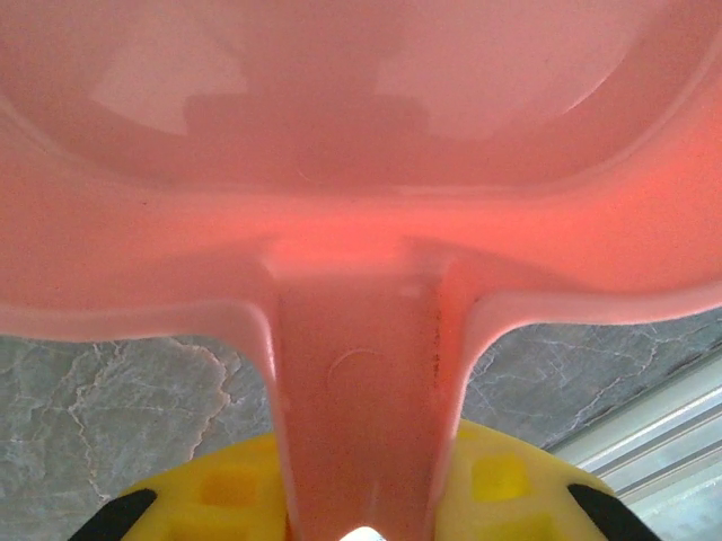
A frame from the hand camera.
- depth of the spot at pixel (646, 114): 76 mm
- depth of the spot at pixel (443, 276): 58 mm
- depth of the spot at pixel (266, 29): 70 mm
